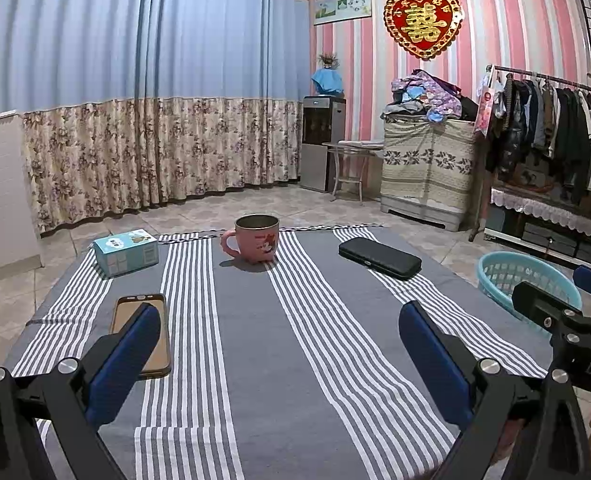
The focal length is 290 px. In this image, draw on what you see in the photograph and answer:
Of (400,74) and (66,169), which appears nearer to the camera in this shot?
(66,169)

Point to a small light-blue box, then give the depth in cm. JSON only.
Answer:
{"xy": [127, 252], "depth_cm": 43.8}

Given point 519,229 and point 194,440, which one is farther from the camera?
point 519,229

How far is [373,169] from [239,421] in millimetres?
2827

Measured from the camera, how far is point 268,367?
0.955ft

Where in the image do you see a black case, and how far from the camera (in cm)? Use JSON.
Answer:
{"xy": [380, 257], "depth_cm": 52.1}

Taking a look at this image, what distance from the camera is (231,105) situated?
8.389ft

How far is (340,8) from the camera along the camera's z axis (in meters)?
2.51

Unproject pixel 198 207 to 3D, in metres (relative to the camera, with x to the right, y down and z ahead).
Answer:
(-0.839, -0.277, 2.426)

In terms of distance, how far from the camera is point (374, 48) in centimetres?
247.2

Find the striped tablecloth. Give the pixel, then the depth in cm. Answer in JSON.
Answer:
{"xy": [302, 349], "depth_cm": 32.2}

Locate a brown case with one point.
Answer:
(160, 352)

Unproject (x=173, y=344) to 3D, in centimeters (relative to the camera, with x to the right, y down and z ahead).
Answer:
(-14.1, 12.5, 30.7)

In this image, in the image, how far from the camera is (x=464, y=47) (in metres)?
1.87

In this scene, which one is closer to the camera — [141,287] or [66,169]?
[141,287]

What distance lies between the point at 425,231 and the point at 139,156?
2.34m

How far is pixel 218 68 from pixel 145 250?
97.96 inches

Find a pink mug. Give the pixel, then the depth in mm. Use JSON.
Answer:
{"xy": [255, 237], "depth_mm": 488}

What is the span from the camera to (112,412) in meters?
0.06

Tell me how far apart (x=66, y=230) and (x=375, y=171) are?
111.83 inches

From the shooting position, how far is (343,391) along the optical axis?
0.26 m

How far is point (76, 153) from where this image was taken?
1.68 meters
